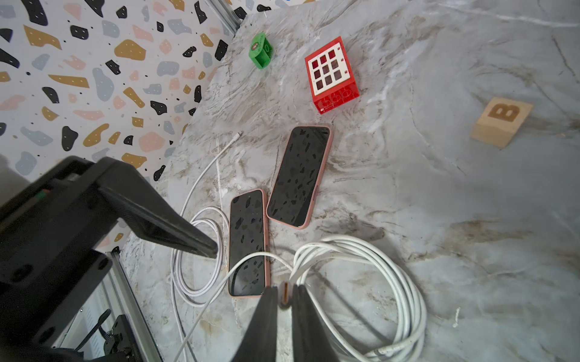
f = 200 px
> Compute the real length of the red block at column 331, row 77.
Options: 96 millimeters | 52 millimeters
96 millimeters
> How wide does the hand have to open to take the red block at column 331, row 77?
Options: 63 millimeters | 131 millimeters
63 millimeters
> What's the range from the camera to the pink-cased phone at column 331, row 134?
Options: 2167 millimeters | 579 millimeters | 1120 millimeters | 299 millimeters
299 millimeters
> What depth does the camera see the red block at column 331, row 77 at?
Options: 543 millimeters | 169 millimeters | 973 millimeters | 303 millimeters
303 millimeters
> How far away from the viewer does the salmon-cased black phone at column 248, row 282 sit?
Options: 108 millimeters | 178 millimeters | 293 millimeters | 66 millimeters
293 millimeters
